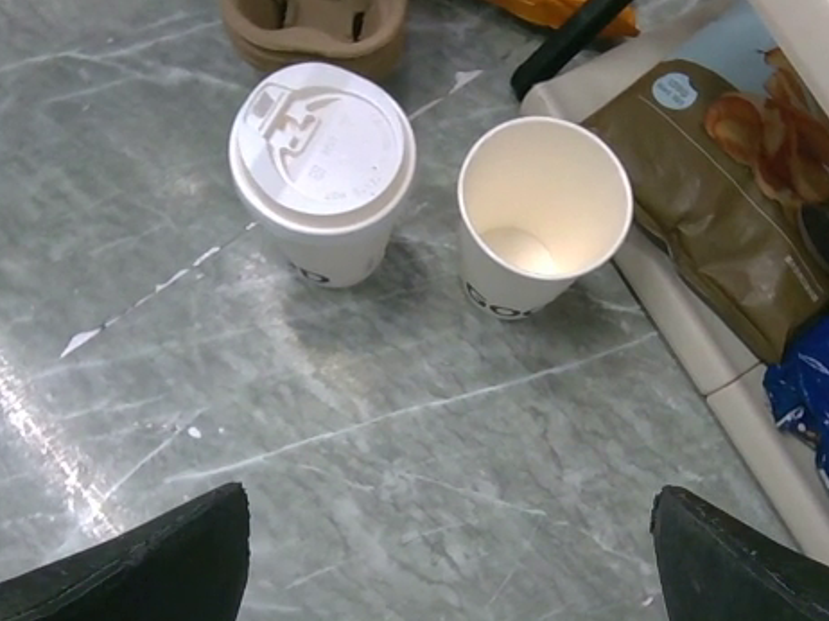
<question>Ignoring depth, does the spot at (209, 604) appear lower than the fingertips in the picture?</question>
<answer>Yes</answer>
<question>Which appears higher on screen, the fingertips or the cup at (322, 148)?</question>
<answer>The cup at (322, 148)</answer>
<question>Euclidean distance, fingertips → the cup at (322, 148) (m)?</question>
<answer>Approx. 0.244 m</answer>
